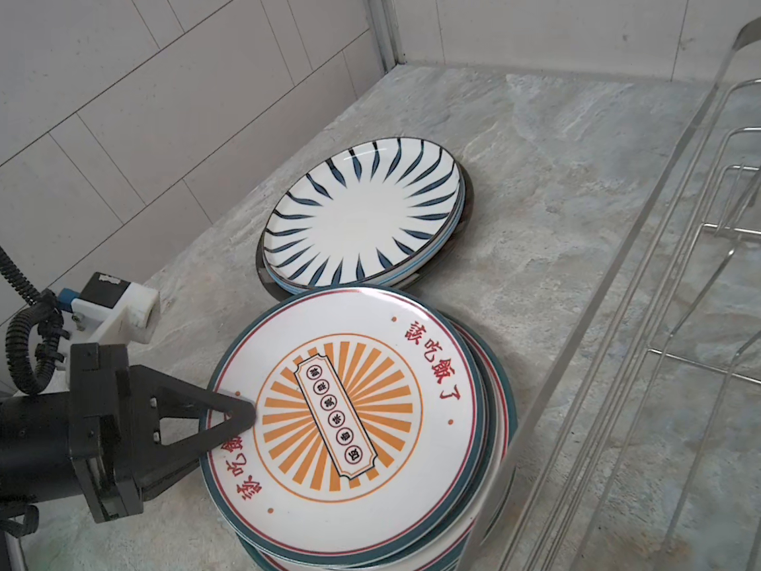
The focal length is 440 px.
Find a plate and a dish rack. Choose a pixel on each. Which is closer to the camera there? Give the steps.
Plate: pixel (352, 366), depth ≈ 31.2 cm
Dish rack: pixel (758, 444), depth ≈ 24.3 cm
Compare the depths: 24.3 < 31.2
Closer: dish rack
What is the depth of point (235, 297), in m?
0.48
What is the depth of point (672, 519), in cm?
23.7
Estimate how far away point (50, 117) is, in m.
0.49
